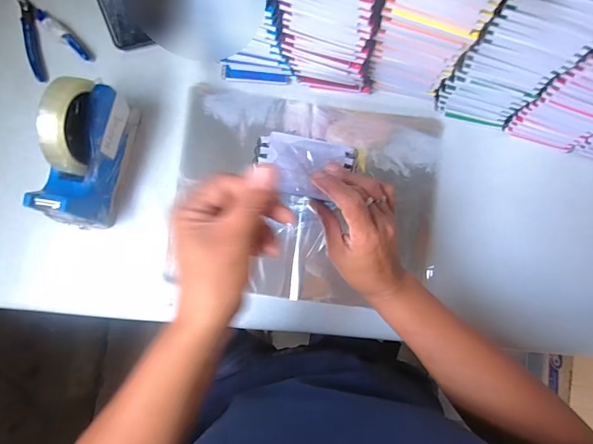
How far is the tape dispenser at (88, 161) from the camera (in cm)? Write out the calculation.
Edge pixels: (95, 82), (59, 222)
Physical size ~ 16.3 cm
Apparent size = sqrt((95 - 59)**2 + (222 - 82)**2) = 145 px
Focal length ~ 350 px
Distance = focal length * physical size / apparent size = 350 * 16.3 / 145 = 39.3 cm
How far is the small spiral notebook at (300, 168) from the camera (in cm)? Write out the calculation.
Edge pixels: (256, 147), (354, 167)
Physical size ~ 9.4 cm
Apparent size = sqrt((354 - 256)**2 + (167 - 147)**2) = 100 px
Distance = focal length * physical size / apparent size = 350 * 9.4 / 100 = 32.9 cm
